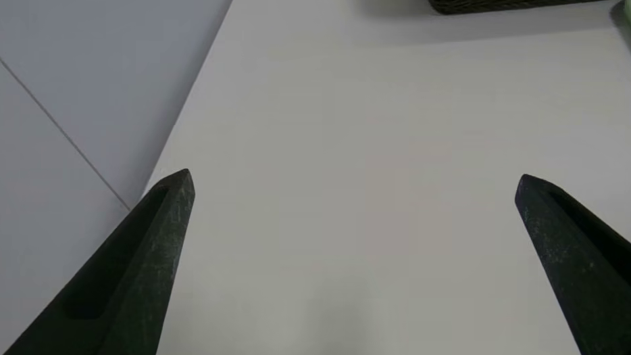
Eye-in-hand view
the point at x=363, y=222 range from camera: 31.2 cm
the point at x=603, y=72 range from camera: 36.5 cm
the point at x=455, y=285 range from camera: 26.6 cm
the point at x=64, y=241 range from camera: 31.2 cm
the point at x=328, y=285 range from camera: 28.4 cm
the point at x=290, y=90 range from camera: 43.2 cm
